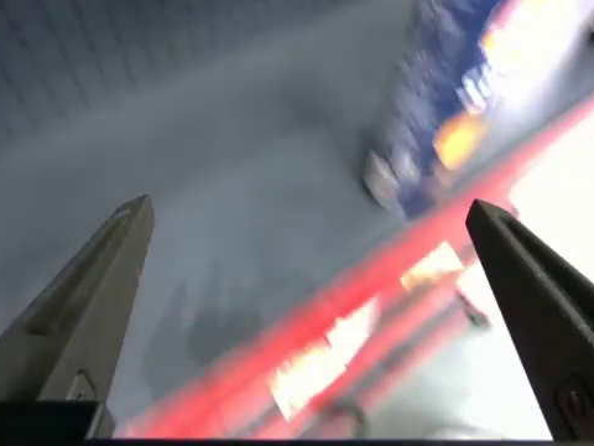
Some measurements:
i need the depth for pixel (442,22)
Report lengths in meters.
0.224
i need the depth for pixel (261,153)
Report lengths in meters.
0.371
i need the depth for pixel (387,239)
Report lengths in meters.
0.321
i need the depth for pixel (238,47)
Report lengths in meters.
0.459
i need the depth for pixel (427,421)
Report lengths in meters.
1.099
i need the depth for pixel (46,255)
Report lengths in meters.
0.305
